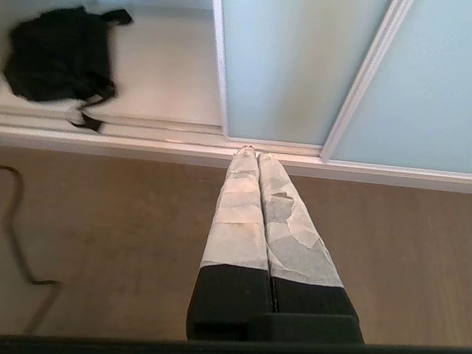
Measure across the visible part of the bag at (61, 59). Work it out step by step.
Physical size: about 32.3 cm
Edges: (9, 48), (113, 71)
Size in pixels = sqrt((113 - 9)^2 + (71 - 48)^2) = 107 px
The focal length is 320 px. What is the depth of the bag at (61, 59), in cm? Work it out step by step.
Depth = focal length * physical size / size in pixels = 320 * 32.3 / 107 = 96.6 cm
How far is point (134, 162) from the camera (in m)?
0.99
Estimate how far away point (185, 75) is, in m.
1.04
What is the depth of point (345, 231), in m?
0.90
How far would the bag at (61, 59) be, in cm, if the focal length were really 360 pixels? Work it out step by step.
Depth = focal length * physical size / size in pixels = 360 * 32.3 / 107 = 108.7 cm
